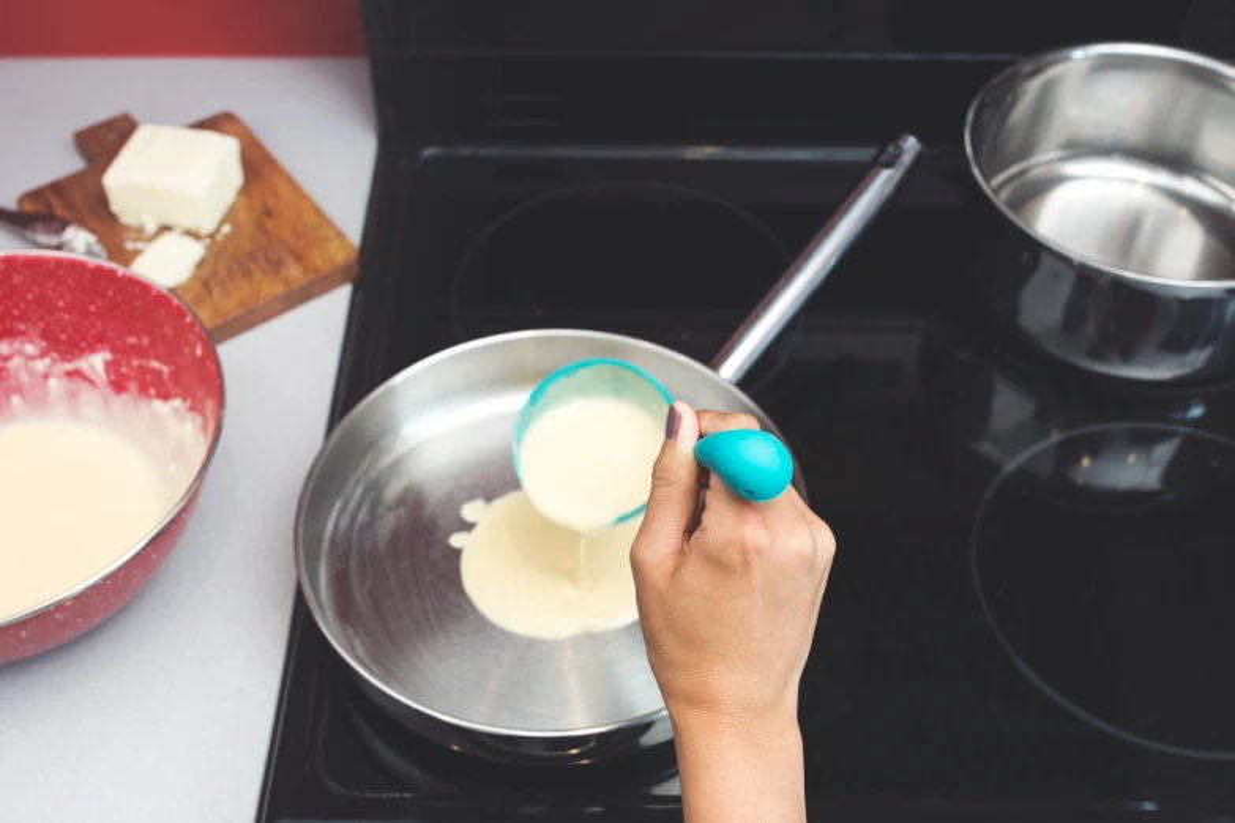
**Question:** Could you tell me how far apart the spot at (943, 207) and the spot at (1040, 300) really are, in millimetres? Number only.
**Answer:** 165

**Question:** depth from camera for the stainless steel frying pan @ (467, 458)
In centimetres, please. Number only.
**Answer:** 97.0

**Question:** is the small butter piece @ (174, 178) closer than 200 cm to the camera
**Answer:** yes

